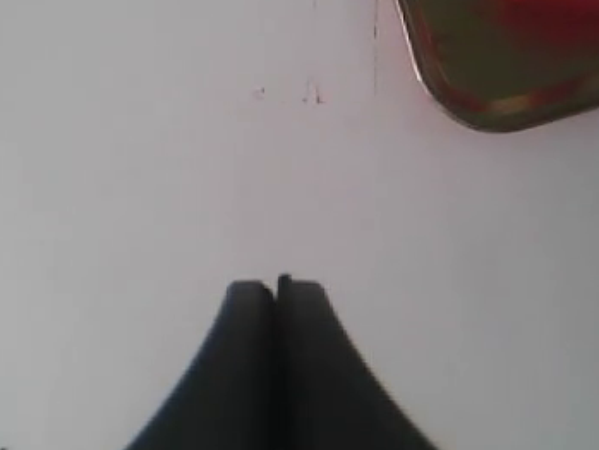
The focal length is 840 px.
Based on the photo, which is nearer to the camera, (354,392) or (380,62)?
(354,392)

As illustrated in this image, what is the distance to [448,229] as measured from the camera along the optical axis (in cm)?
27.1

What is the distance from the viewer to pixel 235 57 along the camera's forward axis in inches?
10.38

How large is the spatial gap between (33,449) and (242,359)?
19.2 centimetres

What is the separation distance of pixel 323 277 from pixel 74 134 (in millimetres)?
90

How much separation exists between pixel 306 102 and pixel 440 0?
5.3 centimetres

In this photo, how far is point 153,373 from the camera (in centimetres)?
26.6

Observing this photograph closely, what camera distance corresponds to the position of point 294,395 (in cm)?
9.0

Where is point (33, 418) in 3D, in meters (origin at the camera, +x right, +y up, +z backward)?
(-0.081, -0.058, -0.263)

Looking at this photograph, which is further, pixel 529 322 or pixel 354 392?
pixel 529 322

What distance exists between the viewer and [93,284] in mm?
263

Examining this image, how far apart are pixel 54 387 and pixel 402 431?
0.202 metres

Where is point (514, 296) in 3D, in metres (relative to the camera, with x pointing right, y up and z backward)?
(0.067, -0.022, -0.274)

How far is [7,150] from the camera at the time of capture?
260 millimetres

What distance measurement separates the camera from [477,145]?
0.889 ft

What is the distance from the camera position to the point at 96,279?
26.3cm

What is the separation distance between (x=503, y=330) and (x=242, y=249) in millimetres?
85

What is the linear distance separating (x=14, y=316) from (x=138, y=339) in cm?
3.8

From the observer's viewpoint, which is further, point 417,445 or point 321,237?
point 321,237

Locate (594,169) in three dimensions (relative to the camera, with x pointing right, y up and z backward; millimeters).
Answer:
(94, 18, -274)

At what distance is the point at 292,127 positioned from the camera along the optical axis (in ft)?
0.873
